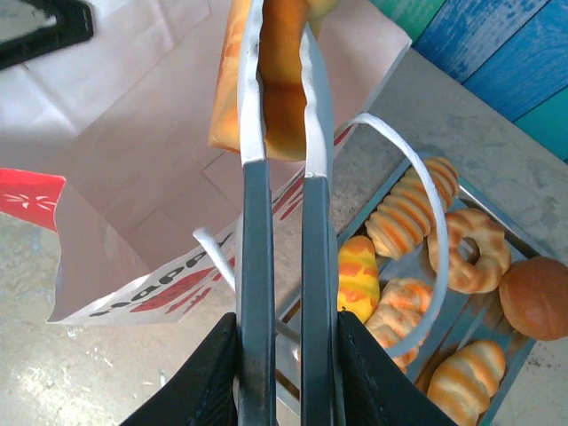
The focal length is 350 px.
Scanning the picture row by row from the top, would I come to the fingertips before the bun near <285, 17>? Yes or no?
No

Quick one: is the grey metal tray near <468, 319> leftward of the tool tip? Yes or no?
No

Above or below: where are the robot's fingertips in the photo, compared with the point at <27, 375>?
Above

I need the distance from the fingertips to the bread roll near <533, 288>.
About 40.6 centimetres

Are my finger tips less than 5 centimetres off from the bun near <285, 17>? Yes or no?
No

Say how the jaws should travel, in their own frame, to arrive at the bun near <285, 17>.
Left by 0.2 centimetres, up by 7.7 centimetres, forward by 6.5 centimetres

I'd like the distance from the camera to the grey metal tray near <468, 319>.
About 41.8 centimetres

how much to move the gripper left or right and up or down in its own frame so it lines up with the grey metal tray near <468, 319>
Right by 21.8 centimetres, down by 23.7 centimetres

